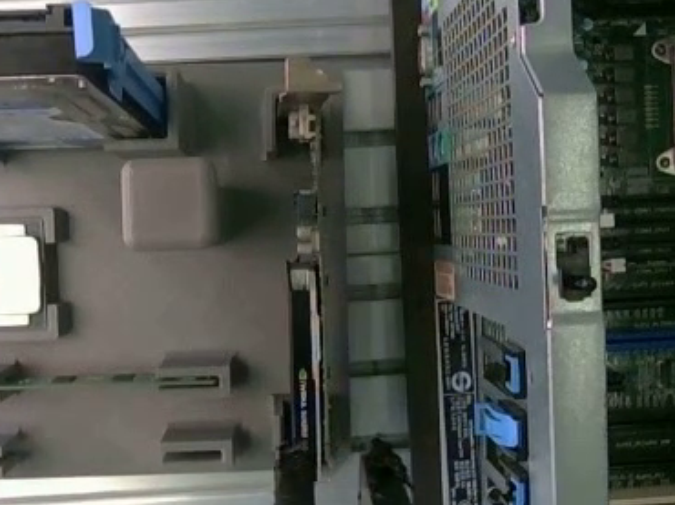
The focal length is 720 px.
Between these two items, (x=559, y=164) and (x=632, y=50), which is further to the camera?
(x=632, y=50)

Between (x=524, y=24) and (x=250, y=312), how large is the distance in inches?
8.02

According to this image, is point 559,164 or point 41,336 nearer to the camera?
point 559,164

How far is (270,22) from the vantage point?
0.37 metres

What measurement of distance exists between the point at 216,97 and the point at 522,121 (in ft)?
0.62

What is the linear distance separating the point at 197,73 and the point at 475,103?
154 millimetres

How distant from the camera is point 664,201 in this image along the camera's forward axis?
36.3 cm

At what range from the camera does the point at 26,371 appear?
1.173ft

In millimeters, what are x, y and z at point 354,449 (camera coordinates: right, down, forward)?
(9, 104, 379)

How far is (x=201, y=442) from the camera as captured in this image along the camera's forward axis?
13.48 inches

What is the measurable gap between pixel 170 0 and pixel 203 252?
13.1cm

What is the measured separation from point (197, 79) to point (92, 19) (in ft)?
0.53

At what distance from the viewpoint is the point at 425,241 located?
35.9cm

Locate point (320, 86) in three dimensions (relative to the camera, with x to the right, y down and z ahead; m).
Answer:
(-0.006, -0.057, 0.246)

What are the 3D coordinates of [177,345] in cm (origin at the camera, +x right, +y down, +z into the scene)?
(-8.2, 4.8, 36.5)

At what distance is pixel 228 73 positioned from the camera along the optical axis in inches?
14.34

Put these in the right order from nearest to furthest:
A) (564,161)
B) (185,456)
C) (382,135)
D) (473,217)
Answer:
(564,161), (473,217), (185,456), (382,135)

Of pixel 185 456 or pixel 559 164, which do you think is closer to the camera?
pixel 559 164

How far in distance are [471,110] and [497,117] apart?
0.04 meters

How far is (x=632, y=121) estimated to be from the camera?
362 mm

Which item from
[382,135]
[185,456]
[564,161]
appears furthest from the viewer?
[382,135]

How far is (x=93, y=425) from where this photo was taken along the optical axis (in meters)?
0.36

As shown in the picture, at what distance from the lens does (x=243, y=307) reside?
1.205 feet
